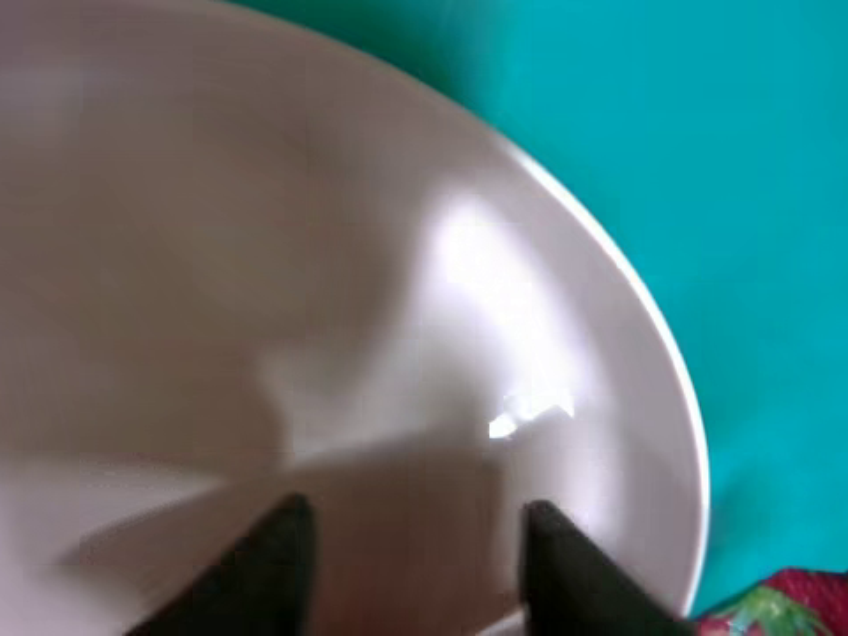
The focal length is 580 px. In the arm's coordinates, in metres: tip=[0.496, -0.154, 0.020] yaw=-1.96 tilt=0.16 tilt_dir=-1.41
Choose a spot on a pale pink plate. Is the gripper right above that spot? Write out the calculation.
Pale pink plate: at (119, 230)
Where the gripper would land: (407, 485)
Error right in the picture ~ -0.041 m
Error up in the picture ~ 0.048 m
Picture right, in the arm's axes = (cos(yaw), sin(yaw)) = (cos(-1.96), sin(-1.96)) = (-0.379, -0.925)
Picture up, in the arm's axes = (-sin(yaw), cos(yaw)) = (0.925, -0.379)
Move = error right * picture right + error up * picture up = -0.041 * (-0.379, -0.925) + 0.048 * (0.925, -0.379) = (0.060, 0.020) m
Target = tip + move = (0.496, -0.154) + (0.060, 0.020) = (0.556, -0.134) m
Length of the move = sqrt(0.060**2 + 0.020**2) = 0.063 m
Lined up (within 0.02 m)? 0.063 >= 0.02, so no
